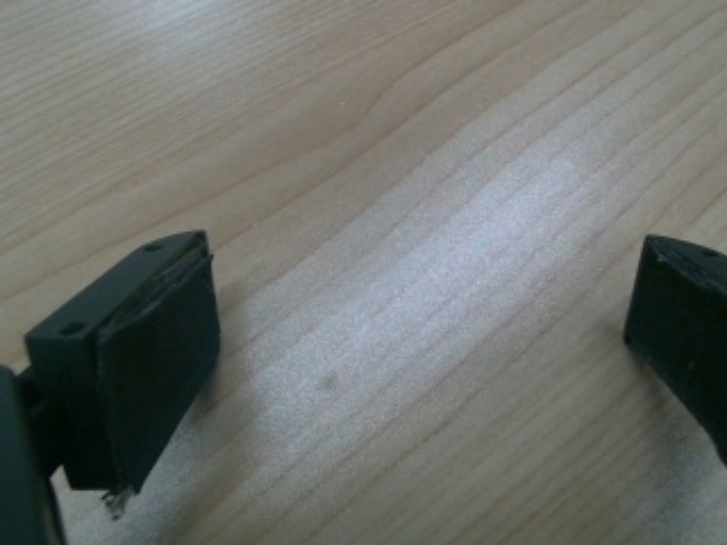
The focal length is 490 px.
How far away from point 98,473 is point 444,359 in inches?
2.40

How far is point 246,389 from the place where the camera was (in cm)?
9.8

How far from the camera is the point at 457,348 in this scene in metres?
0.099

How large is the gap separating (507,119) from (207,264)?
82 mm

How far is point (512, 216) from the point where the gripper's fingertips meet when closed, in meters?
0.025

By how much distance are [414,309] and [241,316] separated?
3.6 cm

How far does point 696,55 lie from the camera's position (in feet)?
0.426

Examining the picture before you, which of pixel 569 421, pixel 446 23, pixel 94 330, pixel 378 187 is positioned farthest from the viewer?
pixel 446 23

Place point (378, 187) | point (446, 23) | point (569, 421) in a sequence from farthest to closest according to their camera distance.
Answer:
point (446, 23) > point (378, 187) > point (569, 421)

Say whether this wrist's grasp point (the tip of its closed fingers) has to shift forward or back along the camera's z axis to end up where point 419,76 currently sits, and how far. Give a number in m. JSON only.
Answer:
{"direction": "forward", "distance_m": 0.022}

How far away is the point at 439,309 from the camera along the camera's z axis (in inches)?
4.05

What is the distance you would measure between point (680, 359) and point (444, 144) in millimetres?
70

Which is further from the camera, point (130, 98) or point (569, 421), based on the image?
point (130, 98)

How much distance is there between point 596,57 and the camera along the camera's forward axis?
0.130m

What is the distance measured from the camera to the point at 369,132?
12.2 cm

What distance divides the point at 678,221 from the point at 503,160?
0.043m

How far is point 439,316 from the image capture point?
102mm

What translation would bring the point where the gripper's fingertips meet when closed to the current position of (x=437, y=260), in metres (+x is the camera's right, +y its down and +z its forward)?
(0.005, 0.002, 0.000)

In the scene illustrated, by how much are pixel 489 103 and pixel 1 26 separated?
135 millimetres

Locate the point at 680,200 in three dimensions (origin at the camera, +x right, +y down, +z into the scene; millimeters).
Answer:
(75, -17, 111)

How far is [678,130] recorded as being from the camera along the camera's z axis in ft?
0.394

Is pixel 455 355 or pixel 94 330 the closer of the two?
pixel 94 330

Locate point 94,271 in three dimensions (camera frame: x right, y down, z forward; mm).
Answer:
(-58, 0, 109)

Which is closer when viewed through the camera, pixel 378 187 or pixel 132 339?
pixel 132 339

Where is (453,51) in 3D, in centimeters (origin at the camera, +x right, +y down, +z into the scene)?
(2.5, -6.0, 13.2)

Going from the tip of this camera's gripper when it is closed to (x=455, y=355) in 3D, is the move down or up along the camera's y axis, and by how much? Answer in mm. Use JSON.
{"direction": "down", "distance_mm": 21}

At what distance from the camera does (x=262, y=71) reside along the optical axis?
131 mm
